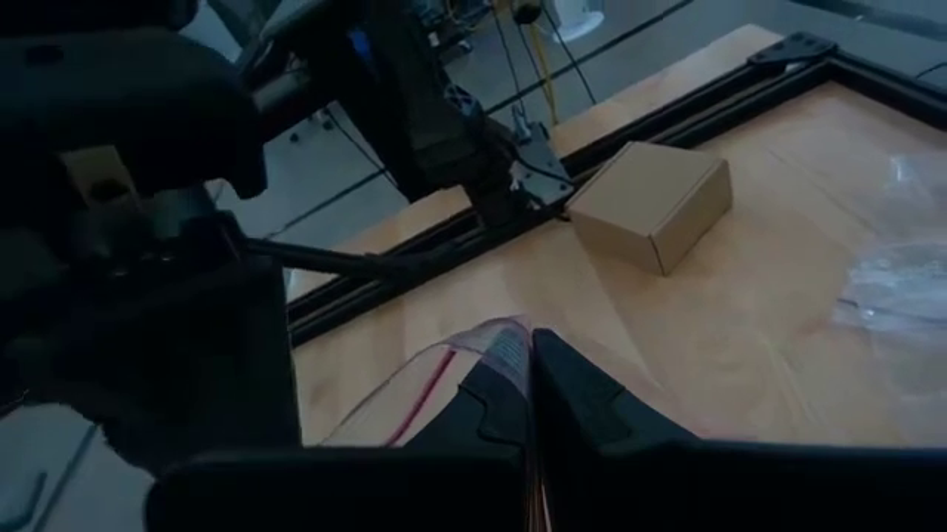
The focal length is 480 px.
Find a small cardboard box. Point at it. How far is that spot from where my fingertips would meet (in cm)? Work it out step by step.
Where the fingertips would meet: pixel (524, 349), depth ≈ 10.9 cm
Small cardboard box: pixel (650, 206), depth ≈ 41.7 cm
Ahead = object depth - fingertip depth = 41.7 - 10.9 = 30.8 cm
Right of the fingertips ≈ 13.9 cm
Down from the fingertips ≈ -7.2 cm
Straight-line distance = sqrt(ahead^2 + right^2 + down^2) = sqrt(30.8^2 + 13.9^2 + (-7.2)^2) = 34.5 cm
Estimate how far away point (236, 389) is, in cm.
12.8
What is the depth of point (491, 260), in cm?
55.1
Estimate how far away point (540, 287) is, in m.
0.488
